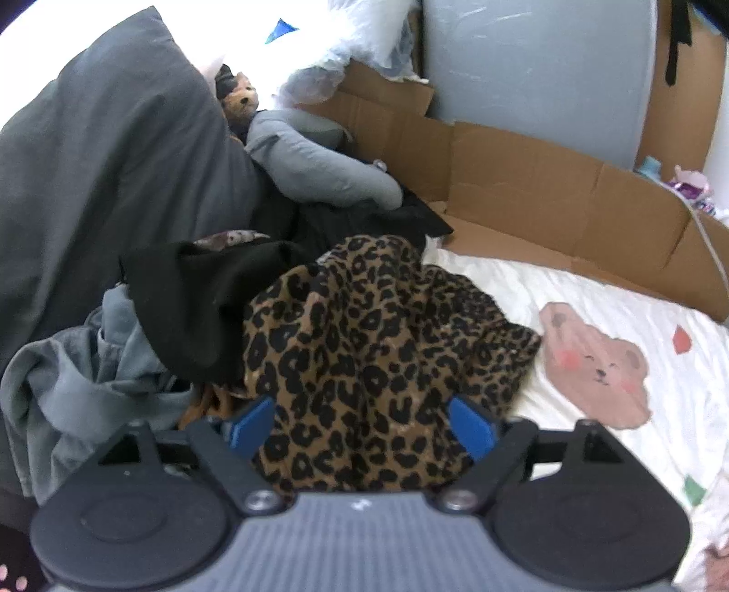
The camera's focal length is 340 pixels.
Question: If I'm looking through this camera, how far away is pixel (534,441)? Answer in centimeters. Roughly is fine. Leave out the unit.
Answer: 8

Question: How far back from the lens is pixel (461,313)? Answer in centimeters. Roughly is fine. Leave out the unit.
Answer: 41

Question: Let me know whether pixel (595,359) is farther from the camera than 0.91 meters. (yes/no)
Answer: no

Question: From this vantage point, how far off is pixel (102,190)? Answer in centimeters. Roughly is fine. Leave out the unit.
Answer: 31

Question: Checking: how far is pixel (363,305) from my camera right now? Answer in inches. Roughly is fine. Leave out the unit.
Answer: 14

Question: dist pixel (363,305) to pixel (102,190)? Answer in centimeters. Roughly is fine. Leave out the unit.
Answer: 36

